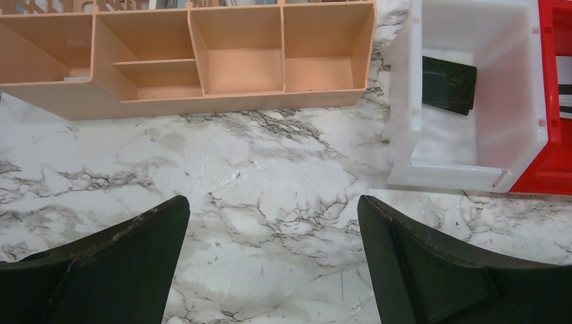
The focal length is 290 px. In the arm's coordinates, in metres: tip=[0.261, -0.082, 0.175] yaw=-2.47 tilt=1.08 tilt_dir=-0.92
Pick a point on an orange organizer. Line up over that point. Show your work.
Orange organizer: pixel (202, 101)
Spot straight below the gripper: (275, 215)
Offset right in the picture ≈ -0.074 m
Offset up in the picture ≈ 0.111 m
Picture right, in the arm's axes = (cos(yaw), sin(yaw)) = (cos(-2.47), sin(-2.47)) = (-0.783, -0.622)
Picture up, in the arm's axes = (-sin(yaw), cos(yaw)) = (0.622, -0.783)
Move = offset right × picture right + offset up × picture up = -0.074 × (-0.783, -0.622) + 0.111 × (0.622, -0.783) = (0.127, -0.041) m
New position = tip + move = (0.261, -0.082) + (0.127, -0.041) = (0.388, -0.123) m
Length of the move = √(0.127² + (-0.041)²) = 0.133 m
Lined up already (within 0.02 m)? 0.133 ≥ 0.02, so no
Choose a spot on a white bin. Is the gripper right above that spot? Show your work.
White bin: pixel (405, 101)
Spot straight below the gripper: (275, 215)
Offset right in the picture ≈ 0.118 m
Offset up in the picture ≈ 0.099 m
Picture right, in the arm's axes = (cos(yaw), sin(yaw)) = (cos(-2.47), sin(-2.47)) = (-0.783, -0.622)
Picture up, in the arm's axes = (-sin(yaw), cos(yaw)) = (0.622, -0.783)
Move = offset right × picture right + offset up × picture up = 0.118 × (-0.783, -0.622) + 0.099 × (0.622, -0.783) = (-0.031, -0.151) m
New position = tip + move = (0.261, -0.082) + (-0.031, -0.151) = (0.230, -0.233) m
Length of the move = √((-0.031)² + (-0.151)²) = 0.154 m
Lined up (within 0.02 m)? 0.154 ≥ 0.02, so no
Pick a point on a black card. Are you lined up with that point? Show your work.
Black card: pixel (448, 84)
Spot straight below the gripper: (275, 215)
Offset right in the picture ≈ 0.197 m
Offset up in the picture ≈ 0.145 m
Picture right, in the arm's axes = (cos(yaw), sin(yaw)) = (cos(-2.47), sin(-2.47)) = (-0.783, -0.622)
Picture up, in the arm's axes = (-sin(yaw), cos(yaw)) = (0.622, -0.783)
Move = offset right × picture right + offset up × picture up = 0.197 × (-0.783, -0.622) + 0.145 × (0.622, -0.783) = (-0.064, -0.236) m
New position = tip + move = (0.261, -0.082) + (-0.064, -0.236) = (0.197, -0.318) m
Length of the move = √((-0.064)² + (-0.236)²) = 0.245 m
Lined up (within 0.02 m)? 0.245 ≥ 0.02, so no
